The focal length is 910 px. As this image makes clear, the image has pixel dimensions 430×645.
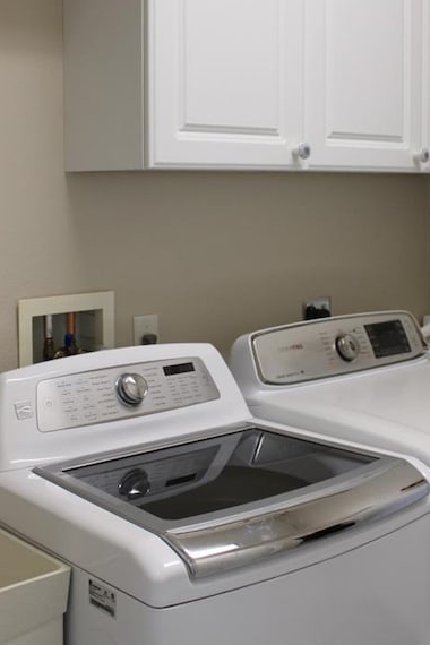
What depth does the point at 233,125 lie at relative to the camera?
190 centimetres

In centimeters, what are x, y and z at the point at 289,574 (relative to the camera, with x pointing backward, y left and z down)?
(-141, -11, 38)

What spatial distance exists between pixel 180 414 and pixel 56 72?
0.81 meters

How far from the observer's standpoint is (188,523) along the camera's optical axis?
4.57 ft

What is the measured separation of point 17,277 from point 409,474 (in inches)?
36.6

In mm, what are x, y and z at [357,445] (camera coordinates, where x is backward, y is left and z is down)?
(-1800, -278, 239)

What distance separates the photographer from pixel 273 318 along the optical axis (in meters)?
2.53

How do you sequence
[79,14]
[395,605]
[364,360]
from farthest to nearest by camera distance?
[364,360] > [79,14] > [395,605]

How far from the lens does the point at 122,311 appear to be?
7.18 feet

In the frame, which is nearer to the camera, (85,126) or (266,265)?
(85,126)

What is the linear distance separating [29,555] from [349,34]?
4.46 ft

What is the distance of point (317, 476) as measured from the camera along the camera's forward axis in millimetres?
1646

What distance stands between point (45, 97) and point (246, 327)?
0.83m

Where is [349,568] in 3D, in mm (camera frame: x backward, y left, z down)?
(-1510, -218, 400)

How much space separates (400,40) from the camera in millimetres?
2229

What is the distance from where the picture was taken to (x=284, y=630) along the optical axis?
142cm

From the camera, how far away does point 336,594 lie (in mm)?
1497

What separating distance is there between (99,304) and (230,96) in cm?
58

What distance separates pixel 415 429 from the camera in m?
1.81

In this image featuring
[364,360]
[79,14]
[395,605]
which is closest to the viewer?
[395,605]

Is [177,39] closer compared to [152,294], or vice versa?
[177,39]

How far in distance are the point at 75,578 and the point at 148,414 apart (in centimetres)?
44
